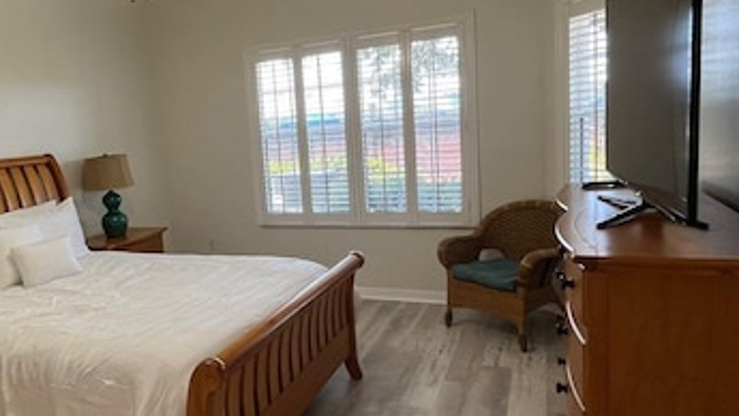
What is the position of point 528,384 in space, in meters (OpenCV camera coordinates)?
(0.80, 0.94, 3.16)

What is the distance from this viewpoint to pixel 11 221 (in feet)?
9.94

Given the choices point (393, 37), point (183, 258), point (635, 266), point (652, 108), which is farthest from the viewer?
point (393, 37)

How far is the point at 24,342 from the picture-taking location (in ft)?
6.62

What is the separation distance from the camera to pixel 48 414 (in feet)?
6.33

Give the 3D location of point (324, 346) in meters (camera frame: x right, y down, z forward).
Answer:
(-0.25, 0.71, 2.86)

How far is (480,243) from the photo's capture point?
13.6 ft

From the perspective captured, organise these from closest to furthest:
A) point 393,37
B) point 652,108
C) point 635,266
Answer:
point 635,266
point 652,108
point 393,37

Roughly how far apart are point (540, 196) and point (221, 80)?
2783 millimetres

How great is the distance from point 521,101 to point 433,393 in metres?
2.19

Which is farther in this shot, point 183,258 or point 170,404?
point 183,258

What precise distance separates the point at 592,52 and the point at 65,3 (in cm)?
372

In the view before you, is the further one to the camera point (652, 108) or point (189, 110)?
point (189, 110)

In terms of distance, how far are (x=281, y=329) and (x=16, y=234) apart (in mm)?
1763

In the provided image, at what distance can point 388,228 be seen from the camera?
4.62 m

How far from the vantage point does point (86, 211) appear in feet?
13.5

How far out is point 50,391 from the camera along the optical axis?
6.28 feet

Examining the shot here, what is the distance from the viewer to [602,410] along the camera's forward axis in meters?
1.66

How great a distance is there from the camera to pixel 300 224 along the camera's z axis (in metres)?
4.84

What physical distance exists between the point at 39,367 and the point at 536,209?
10.6 feet

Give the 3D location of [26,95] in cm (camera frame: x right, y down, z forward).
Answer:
(-244, -80, 361)

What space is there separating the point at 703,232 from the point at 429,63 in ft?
9.24

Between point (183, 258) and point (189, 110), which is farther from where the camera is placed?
point (189, 110)
